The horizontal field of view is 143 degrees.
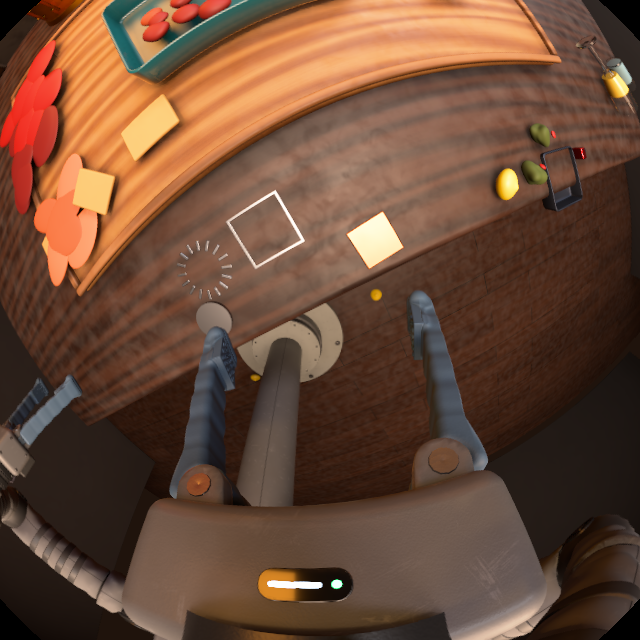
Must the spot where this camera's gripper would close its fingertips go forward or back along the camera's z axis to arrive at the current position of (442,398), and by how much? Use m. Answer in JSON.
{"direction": "back", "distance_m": 0.092}

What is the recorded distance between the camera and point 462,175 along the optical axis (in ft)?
1.025

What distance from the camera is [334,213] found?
1.129 feet

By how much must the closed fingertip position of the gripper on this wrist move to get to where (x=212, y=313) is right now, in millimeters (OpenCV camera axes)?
(-177, -17, 225)

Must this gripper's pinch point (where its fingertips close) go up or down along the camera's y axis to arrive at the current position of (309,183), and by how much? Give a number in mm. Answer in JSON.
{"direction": "up", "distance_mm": 197}

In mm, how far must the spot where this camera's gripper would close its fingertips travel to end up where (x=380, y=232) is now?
240

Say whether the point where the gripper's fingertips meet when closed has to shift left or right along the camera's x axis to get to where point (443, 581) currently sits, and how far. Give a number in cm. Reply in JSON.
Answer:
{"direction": "right", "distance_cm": 2.5}

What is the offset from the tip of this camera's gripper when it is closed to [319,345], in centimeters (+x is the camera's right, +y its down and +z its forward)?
(0.0, 10.9, 96.9)

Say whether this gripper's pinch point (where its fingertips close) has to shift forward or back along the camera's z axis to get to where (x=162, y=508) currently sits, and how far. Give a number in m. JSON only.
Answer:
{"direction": "back", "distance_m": 0.130}

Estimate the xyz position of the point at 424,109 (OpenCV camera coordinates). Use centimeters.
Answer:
(15.6, -31.4, 26.8)

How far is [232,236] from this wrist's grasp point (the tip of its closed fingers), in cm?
25.6

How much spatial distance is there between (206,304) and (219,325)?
0.140ft

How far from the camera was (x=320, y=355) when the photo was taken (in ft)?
4.201

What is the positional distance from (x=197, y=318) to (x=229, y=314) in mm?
62

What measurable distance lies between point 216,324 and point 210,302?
4.0cm

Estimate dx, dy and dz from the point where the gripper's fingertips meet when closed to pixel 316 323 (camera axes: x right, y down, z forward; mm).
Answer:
(-15, 11, 1023)

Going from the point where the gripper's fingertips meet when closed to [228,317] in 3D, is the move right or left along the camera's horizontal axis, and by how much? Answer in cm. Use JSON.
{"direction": "left", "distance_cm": 15.0}

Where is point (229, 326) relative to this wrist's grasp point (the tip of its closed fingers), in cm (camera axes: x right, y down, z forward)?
(-15.1, 0.5, 23.6)

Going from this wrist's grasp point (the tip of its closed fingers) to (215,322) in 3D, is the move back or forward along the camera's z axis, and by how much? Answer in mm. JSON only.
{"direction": "forward", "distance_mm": 232}

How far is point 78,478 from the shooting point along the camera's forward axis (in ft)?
3.513
